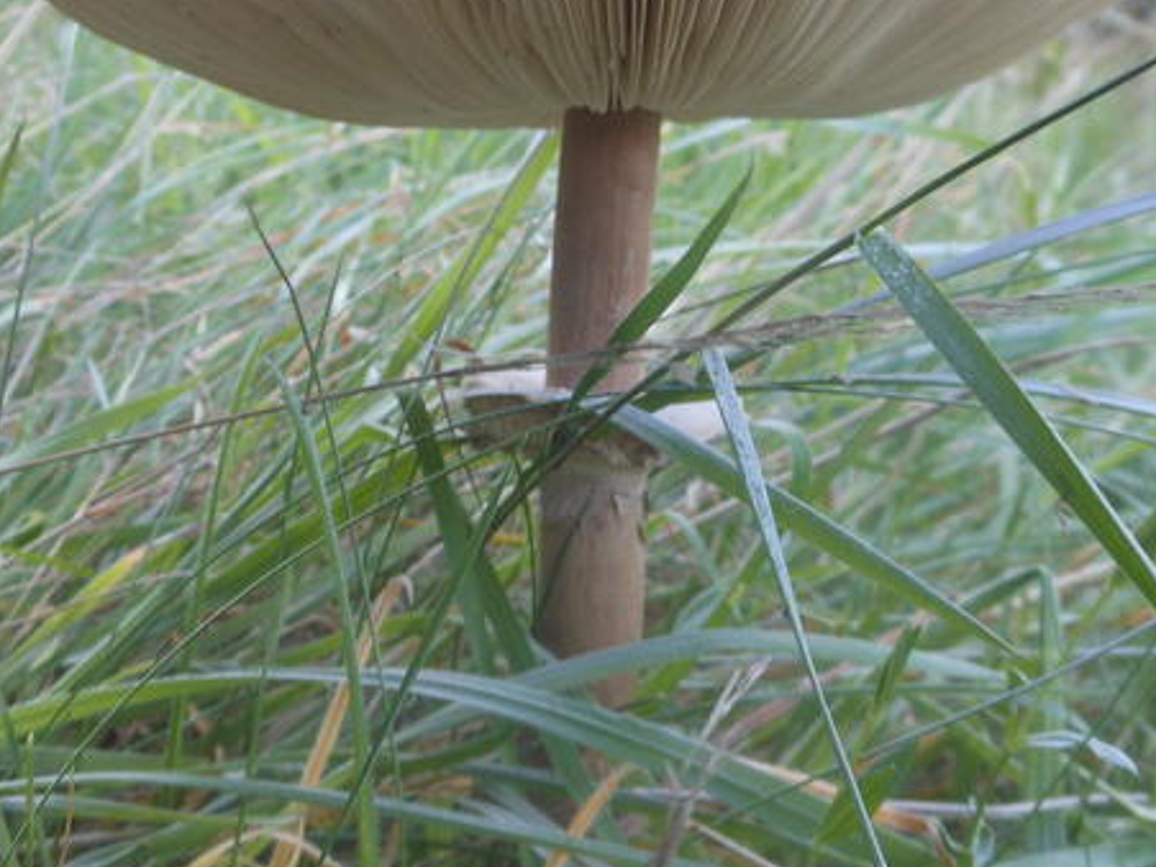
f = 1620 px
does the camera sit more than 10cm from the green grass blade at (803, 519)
yes
